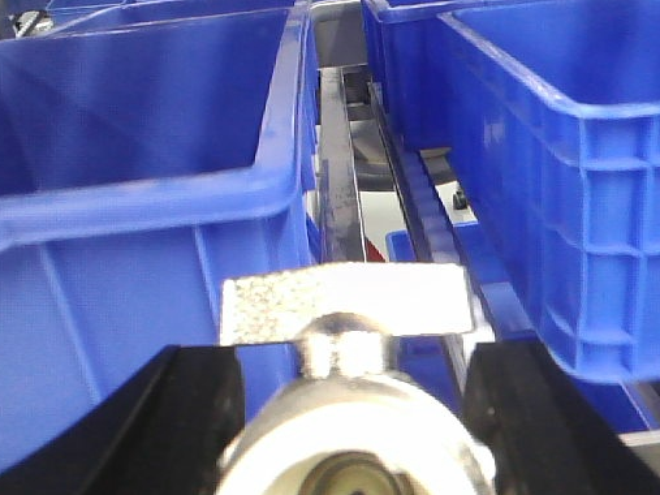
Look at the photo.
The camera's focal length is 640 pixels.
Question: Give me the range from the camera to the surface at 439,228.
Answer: 22in.

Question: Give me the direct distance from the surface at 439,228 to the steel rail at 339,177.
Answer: 6in.

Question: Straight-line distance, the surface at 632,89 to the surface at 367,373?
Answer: 28in.

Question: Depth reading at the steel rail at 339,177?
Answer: 26in.

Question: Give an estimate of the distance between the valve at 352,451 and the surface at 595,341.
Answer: 11in.

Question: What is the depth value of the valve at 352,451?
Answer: 4in.

